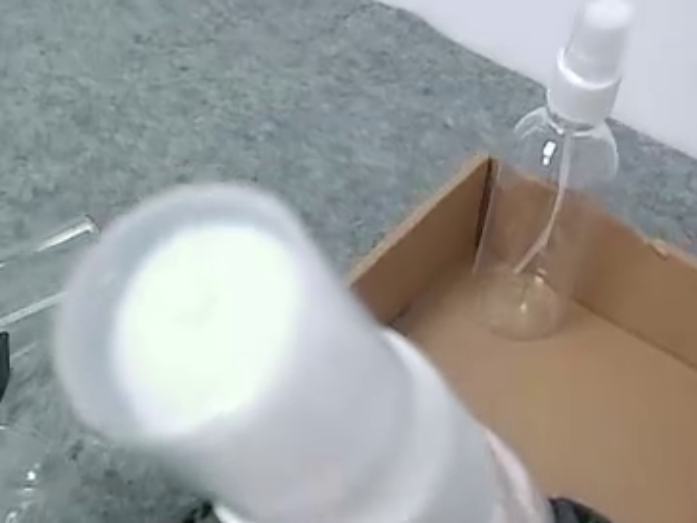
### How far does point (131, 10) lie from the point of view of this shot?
Around 20.8 inches.

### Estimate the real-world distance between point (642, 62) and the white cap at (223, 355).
Around 17.6 inches.

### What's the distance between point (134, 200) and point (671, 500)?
Around 10.7 inches.

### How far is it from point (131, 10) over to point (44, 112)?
Around 4.1 inches.

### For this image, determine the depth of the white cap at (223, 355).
Around 2.8 inches.

